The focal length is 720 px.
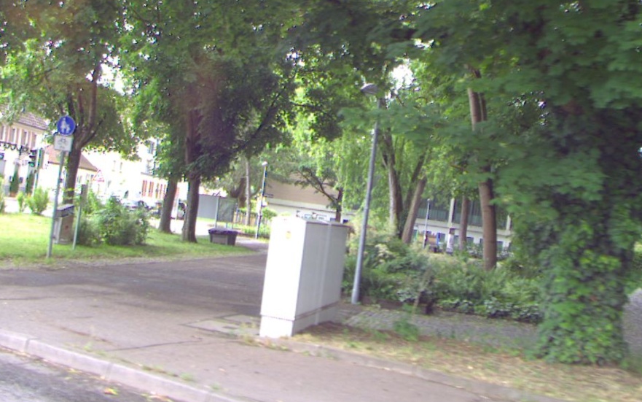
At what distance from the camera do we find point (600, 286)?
27.4ft

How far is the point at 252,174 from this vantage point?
2207 inches

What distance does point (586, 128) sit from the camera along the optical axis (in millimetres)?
7840

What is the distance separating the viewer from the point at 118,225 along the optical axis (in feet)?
69.3

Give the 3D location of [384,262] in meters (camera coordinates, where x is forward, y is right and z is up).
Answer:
(15.95, 1.38, -1.29)

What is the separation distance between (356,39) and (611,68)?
138 inches

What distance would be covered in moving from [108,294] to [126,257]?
7617 mm

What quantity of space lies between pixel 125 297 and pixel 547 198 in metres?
5.97

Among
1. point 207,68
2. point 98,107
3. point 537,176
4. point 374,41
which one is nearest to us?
point 537,176

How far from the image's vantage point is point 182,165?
88.8 feet

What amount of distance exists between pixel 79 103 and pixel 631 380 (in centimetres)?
2647

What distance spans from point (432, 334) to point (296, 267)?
3.15 meters

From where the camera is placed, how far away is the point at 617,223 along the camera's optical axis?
7817mm

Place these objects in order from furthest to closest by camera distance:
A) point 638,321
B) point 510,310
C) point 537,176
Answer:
point 638,321 > point 510,310 > point 537,176

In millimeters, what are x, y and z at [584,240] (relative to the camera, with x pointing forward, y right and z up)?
(8202, 2922, -420)

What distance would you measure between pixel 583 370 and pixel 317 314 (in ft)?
10.1

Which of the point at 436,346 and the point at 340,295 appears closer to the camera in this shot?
the point at 436,346

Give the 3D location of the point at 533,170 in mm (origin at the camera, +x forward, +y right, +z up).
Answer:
(7892, 2284, 322)

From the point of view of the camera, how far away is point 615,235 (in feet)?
25.1

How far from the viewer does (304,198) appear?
72.0m

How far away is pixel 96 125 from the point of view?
102 feet

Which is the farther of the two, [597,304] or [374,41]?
[374,41]

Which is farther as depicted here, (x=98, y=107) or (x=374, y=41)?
(x=98, y=107)
